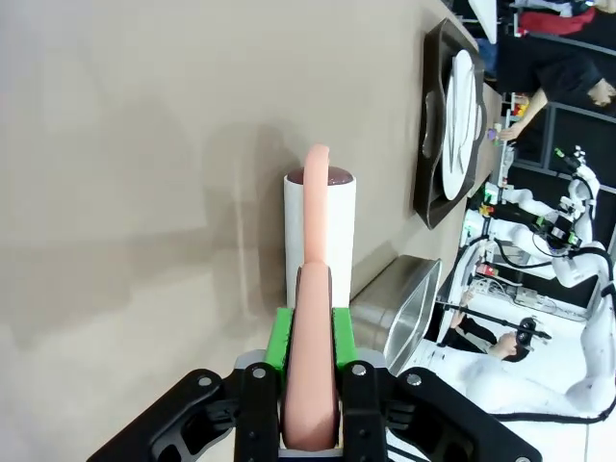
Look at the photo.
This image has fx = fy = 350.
Operator: Which is closest to the camera between point 37,101 and point 576,275?
Robot: point 37,101
Operator: How far off is point 190,413 from whoever took this picture?
Robot: 9.4 cm
Operator: Camera-wise, point 561,184 or point 322,102, which is closer?
Robot: point 322,102
Operator: How far into the scene is point 226,99, counting from the camera?
Robot: 16.5 cm
Operator: How far does the camera sit from point 534,282?
Robot: 386.5 cm
Operator: Find the real distance, not the image one, between point 322,102 and point 190,413.
Robot: 20.8 cm
Operator: What is the direct line distance between point 534,282 and point 576,275?
Robot: 379.4 cm
